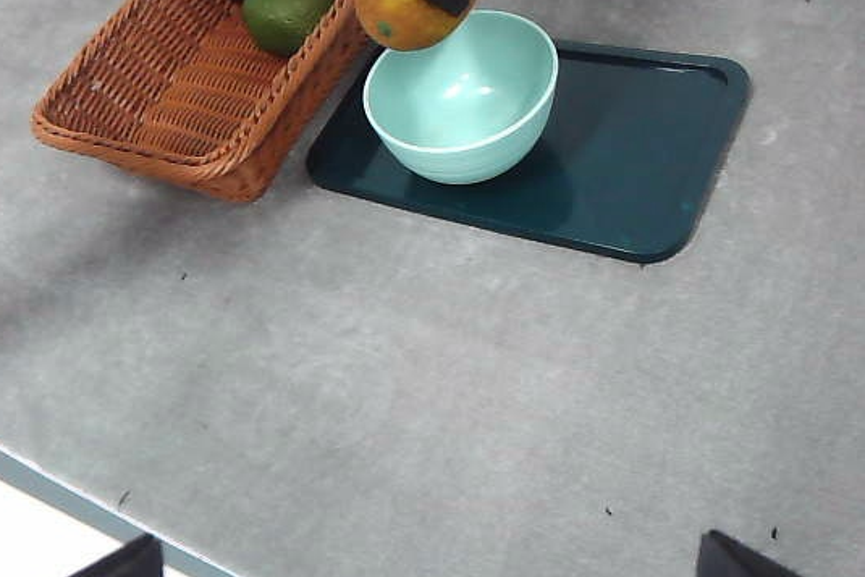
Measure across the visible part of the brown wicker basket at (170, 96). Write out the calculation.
True size ~ 20.1 cm
Edge pixels: (44, 97), (324, 97)
Apparent size = 324 - 44 = 280 px
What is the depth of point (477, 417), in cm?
39.9
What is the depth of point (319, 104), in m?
0.542
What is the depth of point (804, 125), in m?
0.443
